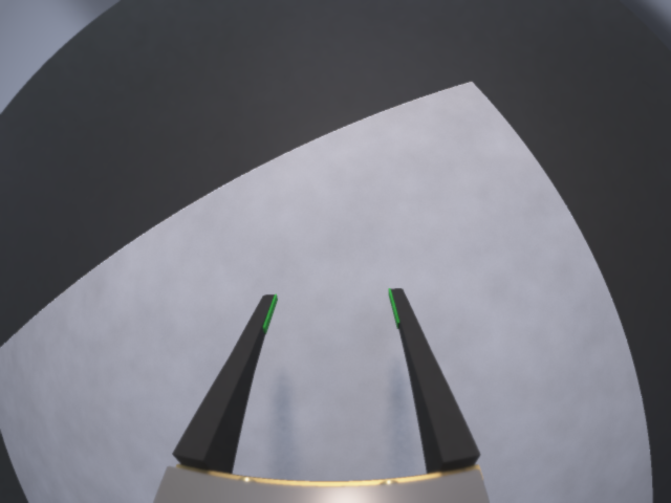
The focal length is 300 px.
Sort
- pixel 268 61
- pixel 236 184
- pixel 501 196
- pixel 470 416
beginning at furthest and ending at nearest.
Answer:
1. pixel 268 61
2. pixel 236 184
3. pixel 501 196
4. pixel 470 416

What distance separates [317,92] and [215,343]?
4.192 feet

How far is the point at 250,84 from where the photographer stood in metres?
1.268

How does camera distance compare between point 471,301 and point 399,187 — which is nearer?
point 471,301

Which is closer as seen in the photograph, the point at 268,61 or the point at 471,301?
the point at 471,301

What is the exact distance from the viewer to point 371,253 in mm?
192

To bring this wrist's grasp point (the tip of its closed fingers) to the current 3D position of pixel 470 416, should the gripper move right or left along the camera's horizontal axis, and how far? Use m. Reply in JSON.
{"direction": "right", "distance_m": 0.088}

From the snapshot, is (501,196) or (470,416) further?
(501,196)

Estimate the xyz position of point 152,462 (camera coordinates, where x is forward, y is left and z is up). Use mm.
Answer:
(166, 146, -169)

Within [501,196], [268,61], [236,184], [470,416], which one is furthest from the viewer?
[268,61]

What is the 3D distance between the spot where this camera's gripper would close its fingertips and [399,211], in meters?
0.077

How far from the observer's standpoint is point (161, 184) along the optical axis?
117.3cm

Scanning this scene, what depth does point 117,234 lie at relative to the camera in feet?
3.741

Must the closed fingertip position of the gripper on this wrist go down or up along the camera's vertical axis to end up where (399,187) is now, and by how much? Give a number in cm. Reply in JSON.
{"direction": "up", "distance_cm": 6.8}

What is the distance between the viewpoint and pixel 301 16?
4.580 ft

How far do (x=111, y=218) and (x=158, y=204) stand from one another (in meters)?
0.315

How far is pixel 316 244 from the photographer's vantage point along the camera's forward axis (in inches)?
7.76

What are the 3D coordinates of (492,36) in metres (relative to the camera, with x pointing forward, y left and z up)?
(1.244, -0.899, 1.236)

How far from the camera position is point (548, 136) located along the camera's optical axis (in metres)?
1.055

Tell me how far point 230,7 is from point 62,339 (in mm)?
2289

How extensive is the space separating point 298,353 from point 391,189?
126mm

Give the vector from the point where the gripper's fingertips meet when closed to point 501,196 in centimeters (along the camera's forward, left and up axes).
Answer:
(3.1, -12.3, 6.3)

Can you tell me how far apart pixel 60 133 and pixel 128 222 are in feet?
4.525

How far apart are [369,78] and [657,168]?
1.752 meters

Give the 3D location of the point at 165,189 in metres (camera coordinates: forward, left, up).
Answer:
(1.165, 0.755, 0.277)

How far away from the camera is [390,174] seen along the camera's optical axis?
20.5cm

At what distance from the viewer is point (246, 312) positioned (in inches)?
7.49
